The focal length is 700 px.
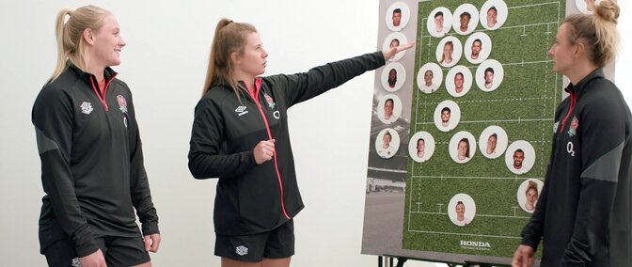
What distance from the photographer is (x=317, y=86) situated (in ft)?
9.36

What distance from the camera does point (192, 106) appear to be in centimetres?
369

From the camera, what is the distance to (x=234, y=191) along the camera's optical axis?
2576 millimetres

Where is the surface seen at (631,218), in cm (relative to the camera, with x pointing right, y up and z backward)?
(95, -26, -208)

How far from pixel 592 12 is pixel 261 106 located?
126 centimetres

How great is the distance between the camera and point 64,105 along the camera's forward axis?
2.21 m

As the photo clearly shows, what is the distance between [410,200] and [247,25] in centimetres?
96

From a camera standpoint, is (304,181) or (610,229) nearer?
(610,229)

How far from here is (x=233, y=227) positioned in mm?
2533

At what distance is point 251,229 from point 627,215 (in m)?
1.25

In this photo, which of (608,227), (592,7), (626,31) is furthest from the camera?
(626,31)

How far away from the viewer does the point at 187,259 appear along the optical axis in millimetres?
3664

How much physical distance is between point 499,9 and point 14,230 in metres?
2.55

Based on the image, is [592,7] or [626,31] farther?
[626,31]

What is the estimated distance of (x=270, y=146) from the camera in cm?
245

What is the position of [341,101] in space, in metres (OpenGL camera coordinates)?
(0.14, 0.17, -3.74)

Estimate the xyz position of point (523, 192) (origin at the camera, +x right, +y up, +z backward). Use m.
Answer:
(0.77, -0.22, -2.60)

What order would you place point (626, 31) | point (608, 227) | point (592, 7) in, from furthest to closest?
point (626, 31)
point (592, 7)
point (608, 227)

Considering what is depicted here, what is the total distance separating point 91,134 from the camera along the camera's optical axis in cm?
226

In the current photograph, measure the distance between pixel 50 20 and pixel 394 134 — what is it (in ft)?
6.26

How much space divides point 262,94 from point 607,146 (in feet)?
4.14

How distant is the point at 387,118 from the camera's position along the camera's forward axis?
290 cm
